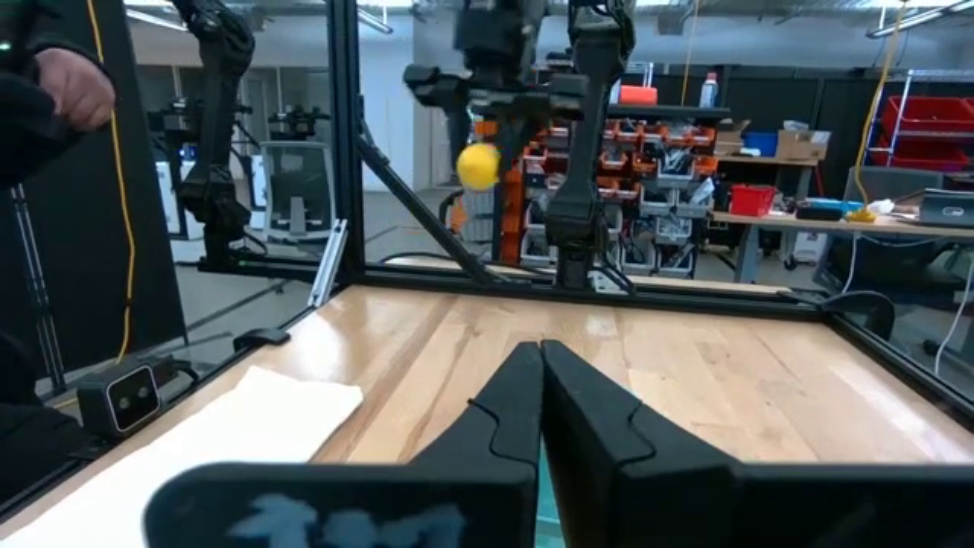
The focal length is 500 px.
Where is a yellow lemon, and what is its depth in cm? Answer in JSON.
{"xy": [478, 162], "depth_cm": 46.2}
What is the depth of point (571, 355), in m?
0.094
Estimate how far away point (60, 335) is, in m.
2.033
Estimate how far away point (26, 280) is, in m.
1.913
